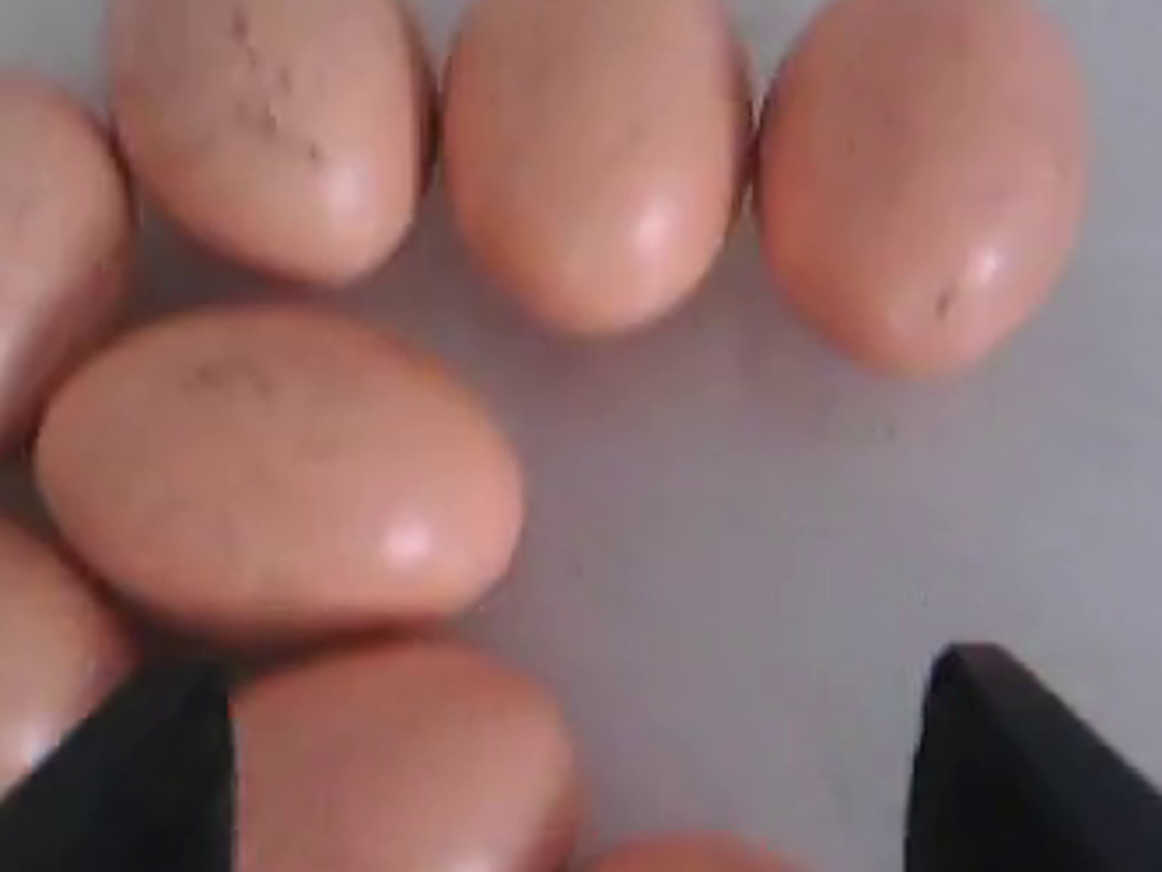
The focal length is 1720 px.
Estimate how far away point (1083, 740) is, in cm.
10.4
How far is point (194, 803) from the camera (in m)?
0.105
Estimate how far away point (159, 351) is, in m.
0.205
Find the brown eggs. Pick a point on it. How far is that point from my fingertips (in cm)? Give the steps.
Where the fingertips would meet: at (579, 768), depth ~ 12.0 cm
Brown eggs: at (278, 474), depth ~ 19.6 cm
Ahead = object depth - fingertip depth = 19.6 - 12.0 = 7.6 cm
Right of the fingertips ~ -3.5 cm
Down from the fingertips ~ -1.3 cm
Distance = sqrt(ahead**2 + right**2 + down**2) = sqrt(7.6**2 + (-3.5)**2 + (-1.3)**2) = 8.5 cm
